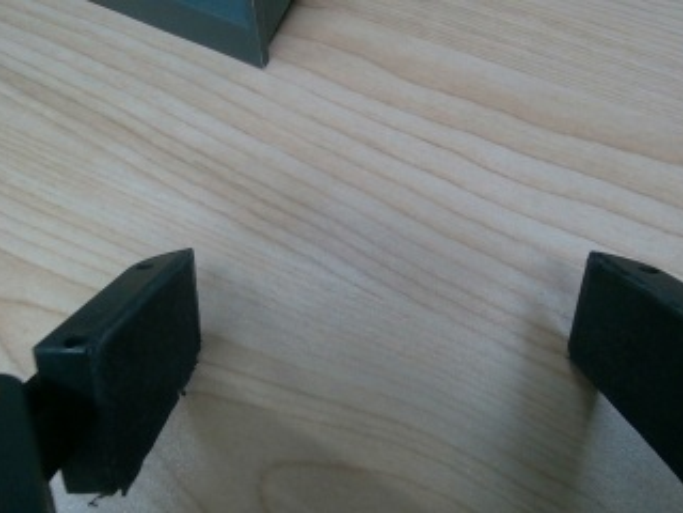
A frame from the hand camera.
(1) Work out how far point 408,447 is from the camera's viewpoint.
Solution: Roughly 9.3 cm from the viewpoint.
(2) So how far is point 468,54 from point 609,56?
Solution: My estimate is 4.4 cm.
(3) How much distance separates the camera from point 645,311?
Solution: 7.2 cm.
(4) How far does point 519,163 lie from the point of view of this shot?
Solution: I'd say 12.5 cm.
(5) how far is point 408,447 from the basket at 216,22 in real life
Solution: Around 12.5 cm, point to point.
